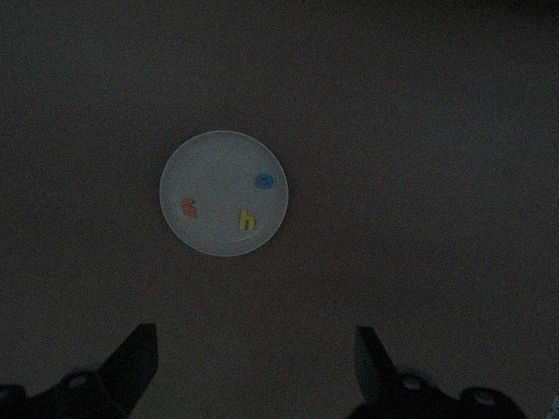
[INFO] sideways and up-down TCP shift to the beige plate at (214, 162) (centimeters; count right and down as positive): [-9.1, -9.3]
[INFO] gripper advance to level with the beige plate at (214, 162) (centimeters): 38.2
